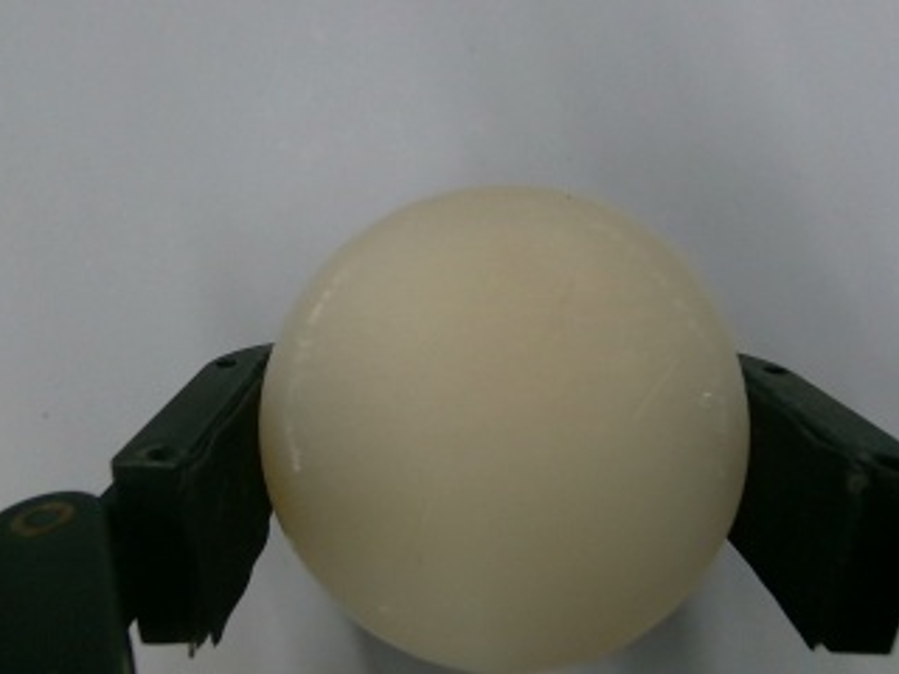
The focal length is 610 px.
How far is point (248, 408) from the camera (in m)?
0.077
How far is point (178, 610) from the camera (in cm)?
6.5
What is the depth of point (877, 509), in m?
0.061
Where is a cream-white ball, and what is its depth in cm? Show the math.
Pixel: (507, 411)
Edges: (262, 429), (745, 429)
Apparent size = 745 - 262 = 483 px
Physical size ≈ 5.9 cm
Depth = focal length × physical size / apparent size = 610 × 5.9 / 483 = 7.5 cm
